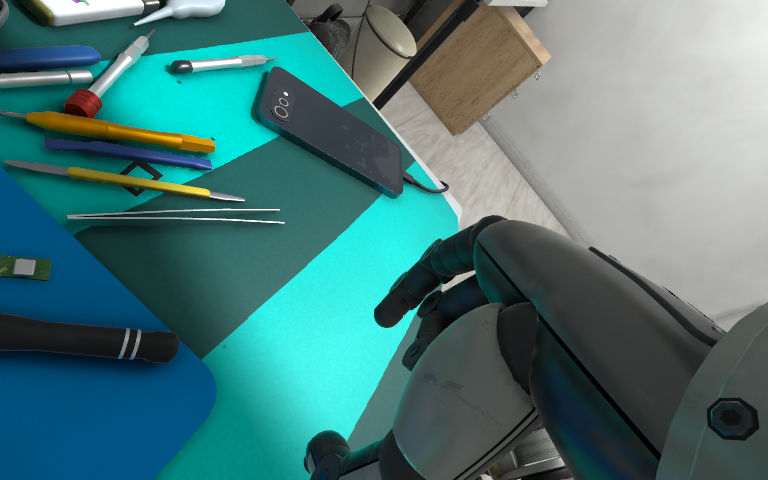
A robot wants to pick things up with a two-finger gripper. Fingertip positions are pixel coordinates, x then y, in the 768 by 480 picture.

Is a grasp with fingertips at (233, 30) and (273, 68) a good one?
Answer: No

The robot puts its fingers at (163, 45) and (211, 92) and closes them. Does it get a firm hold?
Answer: Yes

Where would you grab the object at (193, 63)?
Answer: [[215, 52], [238, 80]]

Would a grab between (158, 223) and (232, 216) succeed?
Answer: No

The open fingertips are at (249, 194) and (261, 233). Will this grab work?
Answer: No

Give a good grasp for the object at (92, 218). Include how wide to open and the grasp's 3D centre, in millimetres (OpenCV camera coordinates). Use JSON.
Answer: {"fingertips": [[181, 197], [196, 242]], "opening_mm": 30, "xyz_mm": [-116, -12, 233]}

